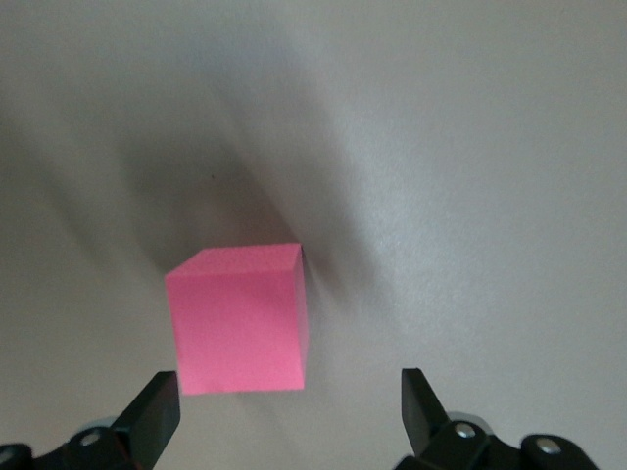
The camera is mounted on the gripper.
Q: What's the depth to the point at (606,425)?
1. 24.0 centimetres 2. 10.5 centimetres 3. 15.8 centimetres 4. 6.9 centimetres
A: 1
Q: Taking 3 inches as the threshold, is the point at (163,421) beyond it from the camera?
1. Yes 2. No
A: 1
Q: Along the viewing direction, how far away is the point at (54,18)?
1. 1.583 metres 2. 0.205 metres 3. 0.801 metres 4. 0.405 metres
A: 2
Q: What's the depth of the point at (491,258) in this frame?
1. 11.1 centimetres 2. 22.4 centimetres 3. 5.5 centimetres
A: 2
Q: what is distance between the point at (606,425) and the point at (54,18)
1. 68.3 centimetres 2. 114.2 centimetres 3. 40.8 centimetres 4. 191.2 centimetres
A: 3
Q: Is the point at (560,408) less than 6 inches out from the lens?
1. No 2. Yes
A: 1
